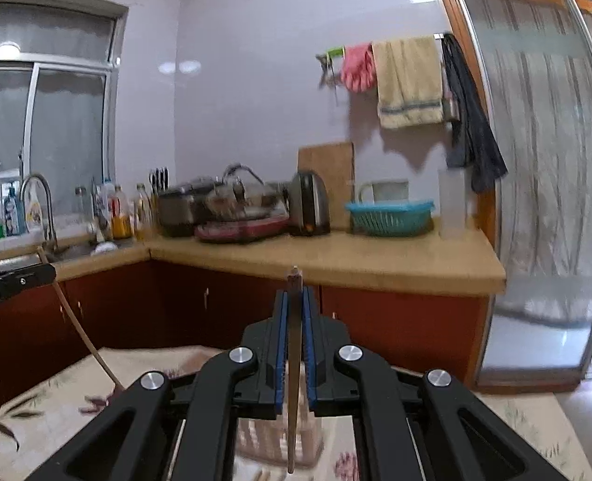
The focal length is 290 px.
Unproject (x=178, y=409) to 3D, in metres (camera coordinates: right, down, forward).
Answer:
(-0.032, 0.047, 0.064)

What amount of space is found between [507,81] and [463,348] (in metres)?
1.178

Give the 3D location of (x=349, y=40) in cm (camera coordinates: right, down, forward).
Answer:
(23.8, -87.6, 102.3)

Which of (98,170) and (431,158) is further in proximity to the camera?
(98,170)

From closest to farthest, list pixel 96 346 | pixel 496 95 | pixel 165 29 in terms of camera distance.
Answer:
pixel 96 346 → pixel 496 95 → pixel 165 29

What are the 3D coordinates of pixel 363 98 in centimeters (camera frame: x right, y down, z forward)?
(28.1, -58.0, 105.6)

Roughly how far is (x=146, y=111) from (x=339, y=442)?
1.884 m

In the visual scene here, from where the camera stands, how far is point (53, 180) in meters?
1.192

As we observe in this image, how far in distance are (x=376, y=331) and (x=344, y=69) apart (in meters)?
0.917

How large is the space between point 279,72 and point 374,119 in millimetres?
551

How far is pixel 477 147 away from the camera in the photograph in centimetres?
78.2

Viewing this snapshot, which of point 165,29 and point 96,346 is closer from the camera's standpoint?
point 96,346

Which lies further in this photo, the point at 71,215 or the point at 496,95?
the point at 71,215

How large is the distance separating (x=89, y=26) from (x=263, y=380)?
2.274 metres

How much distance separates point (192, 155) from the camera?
63.93 inches

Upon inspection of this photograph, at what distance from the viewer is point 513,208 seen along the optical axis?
984mm

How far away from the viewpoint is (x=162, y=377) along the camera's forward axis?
6.6cm

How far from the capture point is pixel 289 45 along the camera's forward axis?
116.9 centimetres

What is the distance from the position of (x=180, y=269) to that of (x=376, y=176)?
821 millimetres

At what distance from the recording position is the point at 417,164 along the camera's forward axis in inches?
39.65

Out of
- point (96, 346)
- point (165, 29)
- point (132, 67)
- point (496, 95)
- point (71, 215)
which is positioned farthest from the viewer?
point (165, 29)

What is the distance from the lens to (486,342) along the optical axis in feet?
3.471

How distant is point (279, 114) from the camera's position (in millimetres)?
1272
